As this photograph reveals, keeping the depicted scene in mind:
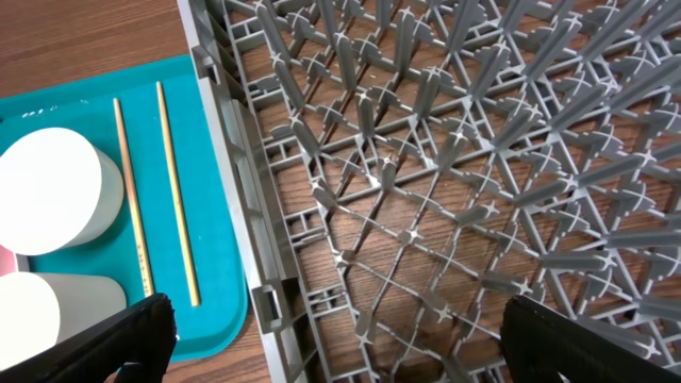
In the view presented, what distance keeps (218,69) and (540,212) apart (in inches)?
11.63

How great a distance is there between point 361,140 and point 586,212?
0.201 metres

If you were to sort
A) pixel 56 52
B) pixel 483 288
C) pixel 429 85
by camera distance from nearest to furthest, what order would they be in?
pixel 429 85 < pixel 483 288 < pixel 56 52

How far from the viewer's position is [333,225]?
0.320 meters

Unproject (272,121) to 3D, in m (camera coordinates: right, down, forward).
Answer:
(-0.065, -0.069, 0.350)

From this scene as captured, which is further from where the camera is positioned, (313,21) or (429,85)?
(313,21)

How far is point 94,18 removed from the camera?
41.1 cm

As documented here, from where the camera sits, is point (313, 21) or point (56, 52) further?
point (56, 52)

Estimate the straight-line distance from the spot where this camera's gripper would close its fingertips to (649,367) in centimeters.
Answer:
6.5

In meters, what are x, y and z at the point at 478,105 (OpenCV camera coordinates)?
(0.128, -0.076, 0.312)

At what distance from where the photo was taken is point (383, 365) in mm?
292

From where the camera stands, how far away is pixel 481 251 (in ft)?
0.984

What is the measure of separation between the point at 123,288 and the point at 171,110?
18.9 centimetres

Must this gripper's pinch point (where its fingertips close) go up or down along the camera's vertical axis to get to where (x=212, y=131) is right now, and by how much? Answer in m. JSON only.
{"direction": "up", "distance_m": 0.077}

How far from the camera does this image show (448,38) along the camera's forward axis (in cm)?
31.5

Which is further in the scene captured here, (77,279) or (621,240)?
(77,279)

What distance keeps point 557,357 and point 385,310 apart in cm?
23.8

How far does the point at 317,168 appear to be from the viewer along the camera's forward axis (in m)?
0.324

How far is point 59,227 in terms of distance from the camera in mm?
307

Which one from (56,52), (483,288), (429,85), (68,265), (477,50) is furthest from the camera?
(56,52)

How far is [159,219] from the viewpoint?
347mm

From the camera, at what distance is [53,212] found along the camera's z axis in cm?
31.1

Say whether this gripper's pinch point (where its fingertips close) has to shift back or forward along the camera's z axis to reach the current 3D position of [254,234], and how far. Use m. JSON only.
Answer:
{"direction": "forward", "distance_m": 0.156}

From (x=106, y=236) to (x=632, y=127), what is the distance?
511mm

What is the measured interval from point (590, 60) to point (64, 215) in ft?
1.610

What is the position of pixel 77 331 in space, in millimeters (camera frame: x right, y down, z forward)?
(-201, 110, 264)

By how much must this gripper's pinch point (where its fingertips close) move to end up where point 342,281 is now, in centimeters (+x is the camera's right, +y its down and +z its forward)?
(0.4, 4.5, 20.5)
